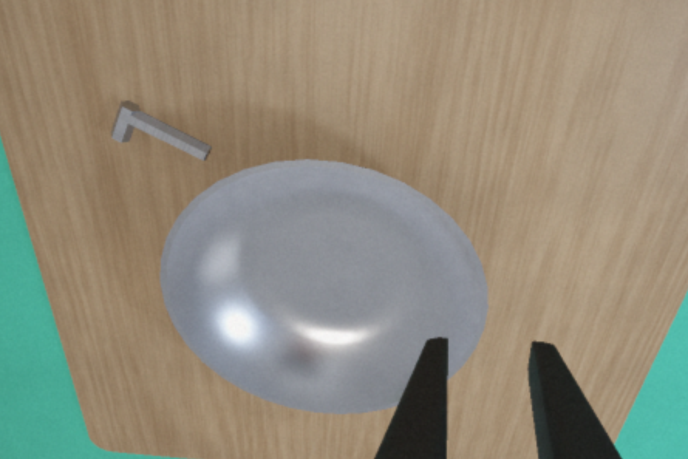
Q1. What lateral offset separates the bowl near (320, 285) from the gripper's fingertips?
A1. 0.075 meters left

Q2. Is the hex key less than 0.1 meters from where the fingers end? (Y/N)
A2. N

Q3. In which lateral direction, left or right, does point (36, 380) sit relative to the gripper?
A3. left

